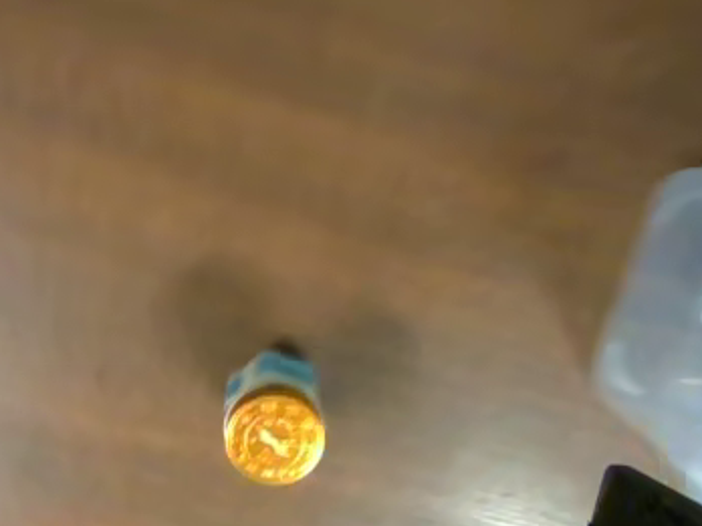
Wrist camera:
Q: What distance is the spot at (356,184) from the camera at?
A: The depth is 29.1cm.
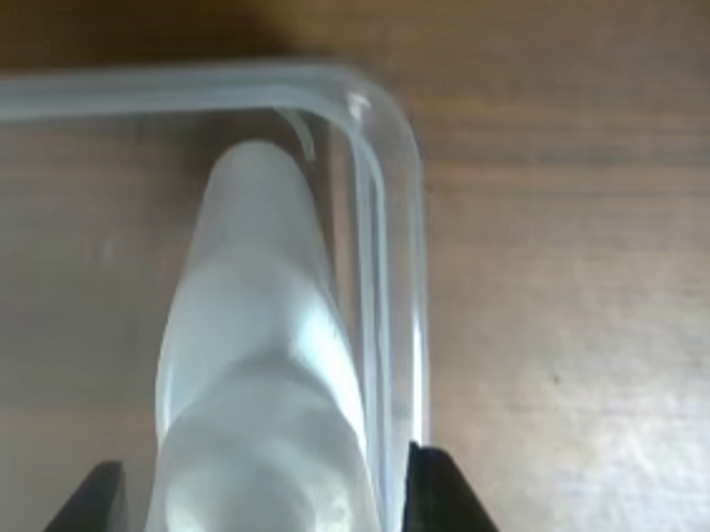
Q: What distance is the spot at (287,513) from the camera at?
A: The depth is 8.2cm.
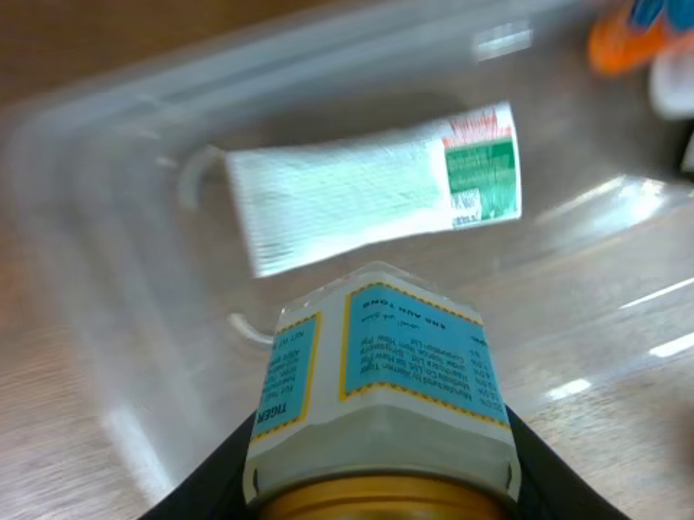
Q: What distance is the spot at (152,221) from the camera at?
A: The depth is 23.0cm.
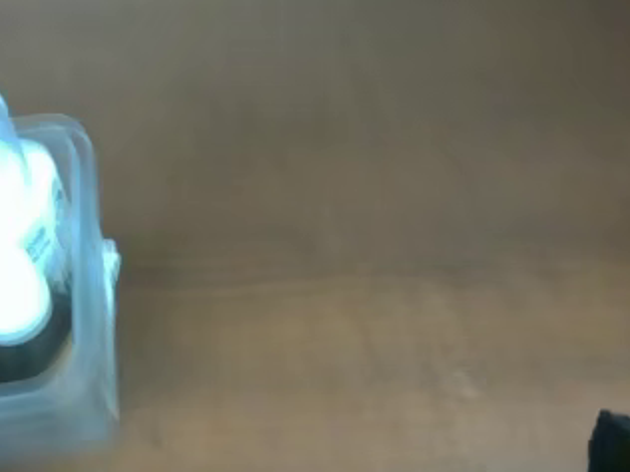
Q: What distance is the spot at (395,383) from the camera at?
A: The depth is 33.0cm.
